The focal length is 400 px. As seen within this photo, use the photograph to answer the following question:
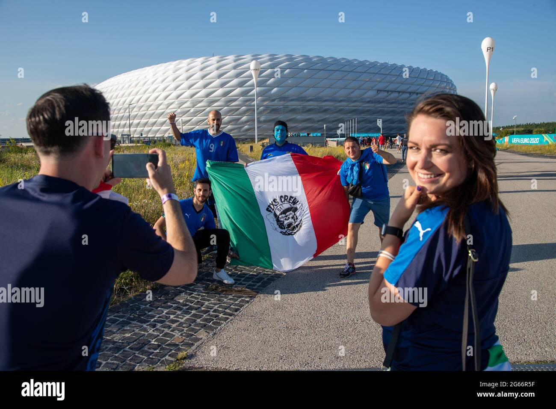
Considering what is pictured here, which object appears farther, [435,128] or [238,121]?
[238,121]

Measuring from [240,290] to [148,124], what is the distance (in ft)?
261

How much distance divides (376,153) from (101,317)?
561 centimetres

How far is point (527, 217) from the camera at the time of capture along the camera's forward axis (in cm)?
988

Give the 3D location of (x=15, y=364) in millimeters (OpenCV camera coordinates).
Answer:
(-926, 564, 1411)

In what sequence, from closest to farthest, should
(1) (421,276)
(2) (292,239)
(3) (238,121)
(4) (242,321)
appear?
1. (1) (421,276)
2. (4) (242,321)
3. (2) (292,239)
4. (3) (238,121)

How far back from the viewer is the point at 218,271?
5844 millimetres

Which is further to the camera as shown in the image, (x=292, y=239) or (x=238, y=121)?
(x=238, y=121)

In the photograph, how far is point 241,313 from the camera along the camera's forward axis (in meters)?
4.73

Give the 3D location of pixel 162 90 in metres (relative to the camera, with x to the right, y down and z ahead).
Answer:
(-22.01, -21.68, 76.50)

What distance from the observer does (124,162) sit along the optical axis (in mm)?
1998

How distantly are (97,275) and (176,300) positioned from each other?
378 centimetres

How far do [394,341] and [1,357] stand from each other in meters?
1.46

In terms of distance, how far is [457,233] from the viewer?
136 centimetres

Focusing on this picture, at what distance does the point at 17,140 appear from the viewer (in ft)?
60.5

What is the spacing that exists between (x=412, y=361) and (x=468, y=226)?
59 cm

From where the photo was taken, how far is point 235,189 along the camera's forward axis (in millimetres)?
6789

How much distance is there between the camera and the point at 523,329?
4207mm

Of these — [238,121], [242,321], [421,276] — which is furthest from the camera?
[238,121]

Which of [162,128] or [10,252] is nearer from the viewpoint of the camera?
[10,252]

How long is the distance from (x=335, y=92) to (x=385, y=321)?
256 ft

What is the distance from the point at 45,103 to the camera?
1489 millimetres

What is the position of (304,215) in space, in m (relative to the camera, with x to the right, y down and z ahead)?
(0.44, 0.18, 6.77)
